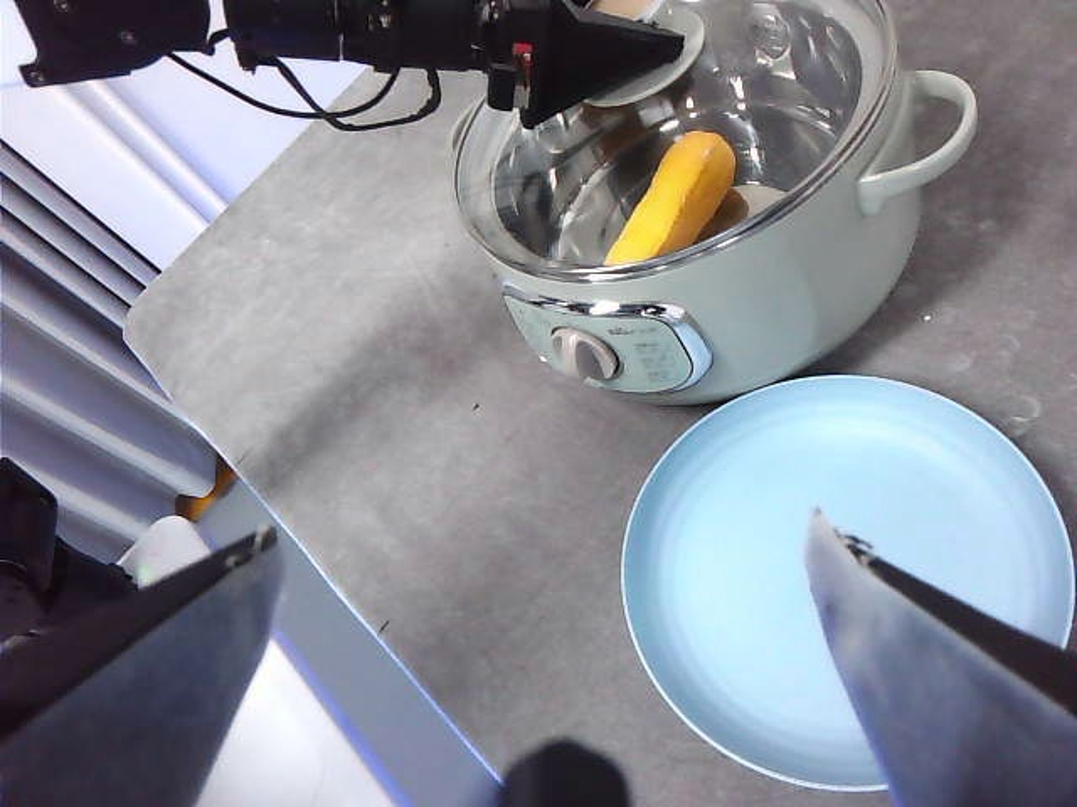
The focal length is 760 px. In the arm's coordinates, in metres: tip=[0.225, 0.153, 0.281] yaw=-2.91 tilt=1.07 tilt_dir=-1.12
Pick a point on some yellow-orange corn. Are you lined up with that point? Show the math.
Yellow-orange corn: pixel (672, 192)
Going straight down, the gripper lands: below the image
Error right in the image ≈ 0.010 m
Error up in the image ≈ 0.308 m
Image right, in the arm's axes = (cos(yaw), sin(yaw)) = (cos(-2.91), sin(-2.91)) = (-0.973, -0.230)
Image up, in the arm's axes = (-sin(yaw), cos(yaw)) = (0.230, -0.973)
Move = error right × image right + error up × image up = 0.010 × (-0.973, -0.230) + 0.308 × (0.230, -0.973) = (0.061, -0.302) m
Goal = tip + move = (0.225, 0.153) + (0.061, -0.302) = (0.286, -0.149) m
Distance to move = √(0.061² + (-0.302)²) = 0.308 m
Lined up (within 0.02 m)? 0.308 ≥ 0.02, so no
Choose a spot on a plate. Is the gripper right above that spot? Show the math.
Plate: pixel (741, 572)
Going straight down, the gripper lands: below the image
Error right in the image ≈ 0.006 m
Error up in the image ≈ 0.109 m
Image right, in the arm's axes = (cos(yaw), sin(yaw)) = (cos(-2.91), sin(-2.91)) = (-0.973, -0.230)
Image up, in the arm's axes = (-sin(yaw), cos(yaw)) = (0.230, -0.973)
Move = error right × image right + error up × image up = 0.006 × (-0.973, -0.230) + 0.109 × (0.230, -0.973) = (0.019, -0.107) m
Goal = tip + move = (0.225, 0.153) + (0.019, -0.107) = (0.244, 0.046) m
Distance to move = √(0.019² + (-0.107)²) = 0.109 m
Lined up (within 0.02 m)? 0.109 ≥ 0.02, so no
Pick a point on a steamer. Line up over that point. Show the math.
Steamer: pixel (739, 284)
Going straight down, the gripper lands: below the image
Error right in the image ≈ 0.036 m
Error up in the image ≈ 0.202 m
Image right, in the arm's axes = (cos(yaw), sin(yaw)) = (cos(-2.91), sin(-2.91)) = (-0.973, -0.230)
Image up, in the arm's axes = (-sin(yaw), cos(yaw)) = (0.230, -0.973)
Move = error right × image right + error up × image up = 0.036 × (-0.973, -0.230) + 0.202 × (0.230, -0.973) = (0.011, -0.205) m
Goal = tip + move = (0.225, 0.153) + (0.011, -0.205) = (0.236, -0.052) m
Distance to move = √(0.011² + (-0.205)²) = 0.205 m
Lined up to begin with (within 0.02 m)? 0.205 ≥ 0.02, so no
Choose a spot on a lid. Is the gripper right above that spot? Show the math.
Lid: pixel (793, 69)
Going straight down, the gripper lands: below the image
Error right in the image ≈ 0.092 m
Error up in the image ≈ 0.378 m
Image right, in the arm's axes = (cos(yaw), sin(yaw)) = (cos(-2.91), sin(-2.91)) = (-0.973, -0.230)
Image up, in the arm's axes = (-sin(yaw), cos(yaw)) = (0.230, -0.973)
Move = error right × image right + error up × image up = 0.092 × (-0.973, -0.230) + 0.378 × (0.230, -0.973) = (-0.003, -0.389) m
Goal = tip + move = (0.225, 0.153) + (-0.003, -0.389) = (0.222, -0.236) m
Distance to move = √((-0.003)² + (-0.389)²) = 0.389 m
Lined up (within 0.02 m)? 0.389 ≥ 0.02, so no
